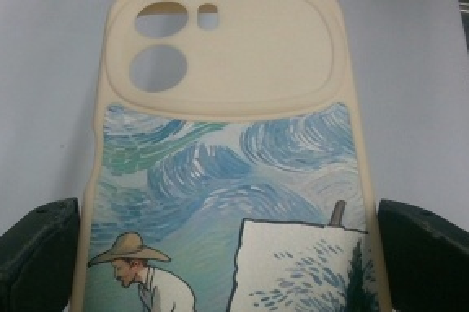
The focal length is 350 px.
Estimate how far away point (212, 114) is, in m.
0.095
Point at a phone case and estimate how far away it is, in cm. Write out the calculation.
Position in the image: (230, 296)
Endpoints: (85, 194), (370, 194)
Apparent size = 370 - 85 = 285 px
Real size: about 7.1 cm
Distance = focal length * real size / apparent size = 350 * 7.1 / 285 = 8.7 cm
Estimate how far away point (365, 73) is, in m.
0.246
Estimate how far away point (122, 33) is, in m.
0.106
